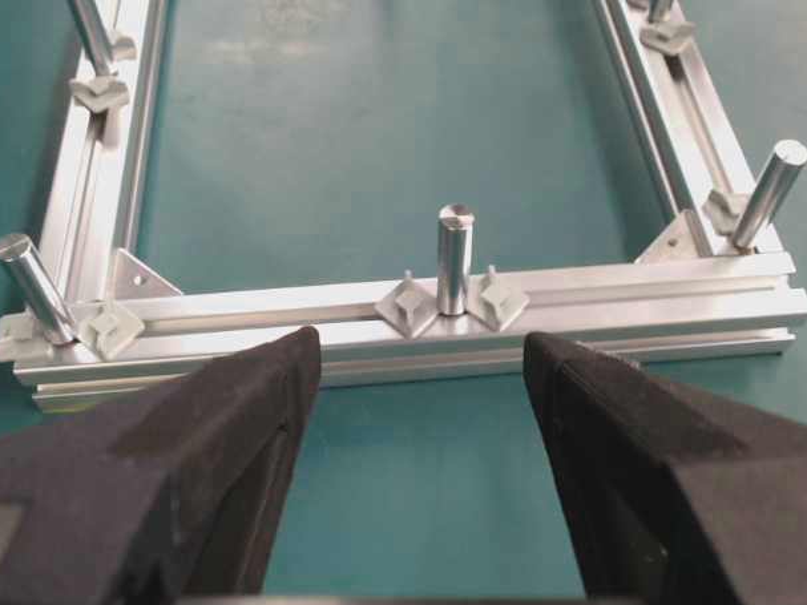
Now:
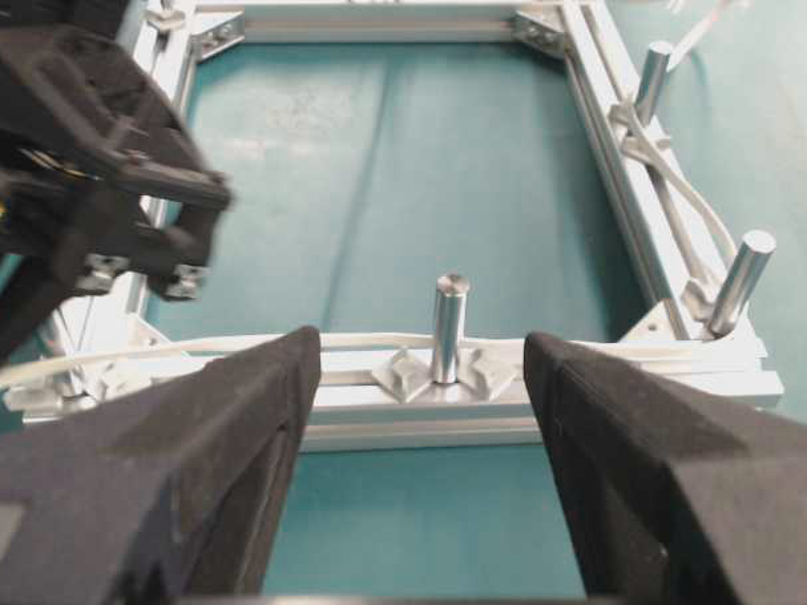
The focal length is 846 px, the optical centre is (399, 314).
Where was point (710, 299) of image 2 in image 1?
[735, 211]
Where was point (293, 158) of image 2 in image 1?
[283, 61]
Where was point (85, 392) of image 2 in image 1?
[76, 339]
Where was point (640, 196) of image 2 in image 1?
[659, 94]
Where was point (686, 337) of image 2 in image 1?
[709, 252]
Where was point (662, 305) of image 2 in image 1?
[683, 217]
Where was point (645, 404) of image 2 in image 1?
on the gripper
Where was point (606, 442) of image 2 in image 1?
on the gripper
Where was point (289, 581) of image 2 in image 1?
[299, 532]
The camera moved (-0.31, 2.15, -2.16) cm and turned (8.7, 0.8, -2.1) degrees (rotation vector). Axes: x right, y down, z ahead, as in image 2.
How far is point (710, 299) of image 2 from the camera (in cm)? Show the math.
Same point in image 1: (735, 211)
Lens distortion: small
Corrected for the turn = (735, 211) rotated by (-8.7, -0.8, 2.1) degrees = (721, 352)
Shift in y = 352 − 299 = 53 px
Pixels from centre = 352 − 314 = 38 px
Depth = (focal length × move down − pixels from centre × move ahead) / shift = (846 × 2.15 − 38 × (-2.16)) / 53 = (1818.9 − (-82.08)) / 53 = 1900.98 / 53 = 35.9 cm
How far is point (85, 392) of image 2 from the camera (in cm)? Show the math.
Same point in image 1: (76, 339)
Lens distortion: small
Corrected for the turn = (76, 339) rotated by (-8.7, -0.8, 2.1) degrees = (54, 457)
Shift in y = 457 − 392 = 65 px
Pixels from centre = 457 − 314 = 143 px
Depth = (focal length × move down − pixels from centre × move ahead) / shift = (846 × 2.15 − 143 × (-2.16)) / 65 = (1818.9 − (-308.88)) / 65 = 2127.78 / 65 = 32.7 cm
